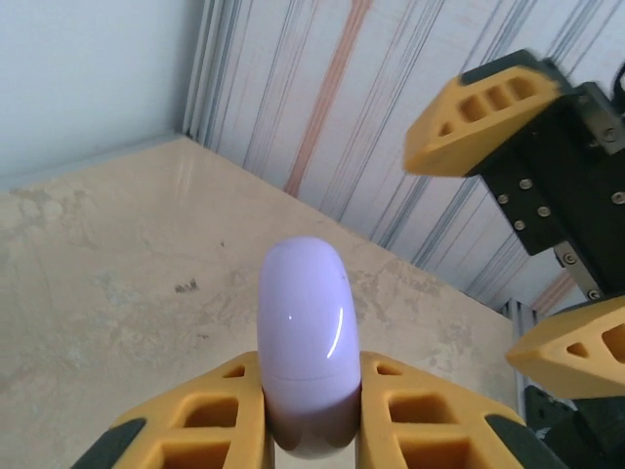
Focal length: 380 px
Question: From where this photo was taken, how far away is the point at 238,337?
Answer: 431 mm

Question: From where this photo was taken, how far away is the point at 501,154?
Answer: 191 mm

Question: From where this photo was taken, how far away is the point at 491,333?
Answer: 600 mm

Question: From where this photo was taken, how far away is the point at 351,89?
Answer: 674 mm

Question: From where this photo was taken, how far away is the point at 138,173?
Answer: 617 mm

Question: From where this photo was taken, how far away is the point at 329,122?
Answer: 714 mm

